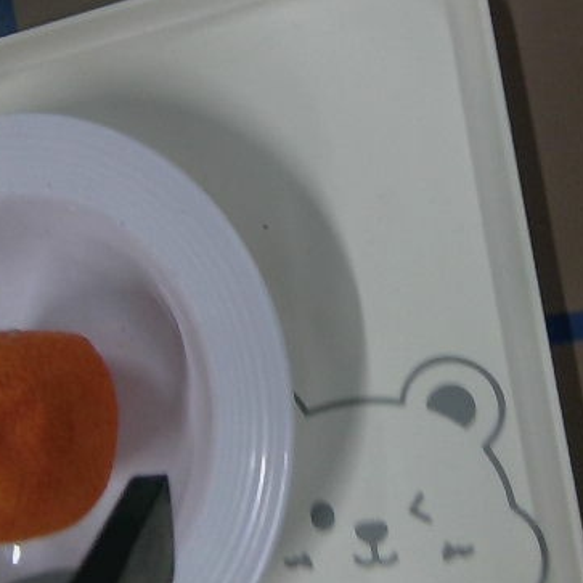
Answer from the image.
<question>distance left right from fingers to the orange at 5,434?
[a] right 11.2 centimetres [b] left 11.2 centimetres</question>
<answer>[b]</answer>
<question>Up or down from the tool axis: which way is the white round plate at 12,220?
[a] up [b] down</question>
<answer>[a]</answer>
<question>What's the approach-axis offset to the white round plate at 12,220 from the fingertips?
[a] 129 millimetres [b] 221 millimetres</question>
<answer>[a]</answer>
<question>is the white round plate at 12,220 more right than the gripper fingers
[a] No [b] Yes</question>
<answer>[a]</answer>
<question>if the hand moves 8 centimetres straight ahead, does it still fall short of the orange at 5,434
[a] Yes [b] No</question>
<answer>[b]</answer>
